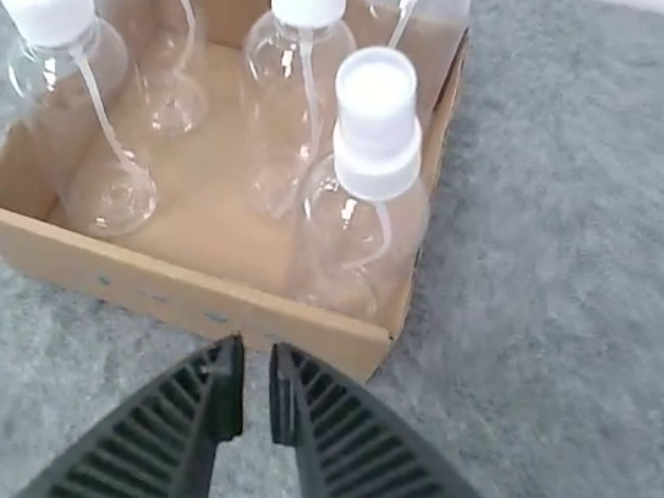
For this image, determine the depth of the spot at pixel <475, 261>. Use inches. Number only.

11.4

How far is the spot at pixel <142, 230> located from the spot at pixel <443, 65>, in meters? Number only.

0.152

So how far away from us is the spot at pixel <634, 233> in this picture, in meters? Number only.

0.304

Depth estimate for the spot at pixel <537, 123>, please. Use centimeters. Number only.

32.8

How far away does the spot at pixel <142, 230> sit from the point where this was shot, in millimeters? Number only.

284

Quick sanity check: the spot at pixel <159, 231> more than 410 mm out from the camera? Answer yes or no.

No

